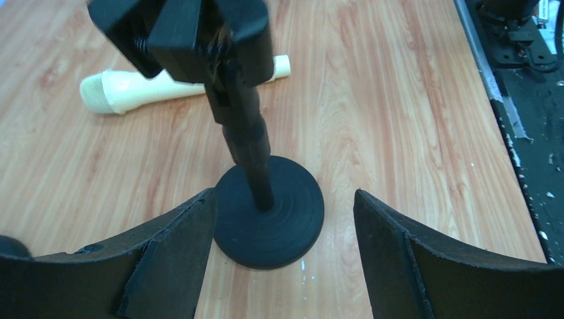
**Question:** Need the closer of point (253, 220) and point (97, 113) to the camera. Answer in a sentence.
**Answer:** That's point (253, 220).

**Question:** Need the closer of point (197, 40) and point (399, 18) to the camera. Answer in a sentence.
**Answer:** That's point (197, 40).

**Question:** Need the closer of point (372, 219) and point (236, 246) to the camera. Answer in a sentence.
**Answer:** That's point (372, 219).

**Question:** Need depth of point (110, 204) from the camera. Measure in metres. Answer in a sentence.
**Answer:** It's roughly 0.286 m from the lens.

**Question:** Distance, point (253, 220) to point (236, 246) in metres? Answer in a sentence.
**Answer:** It's about 0.026 m.

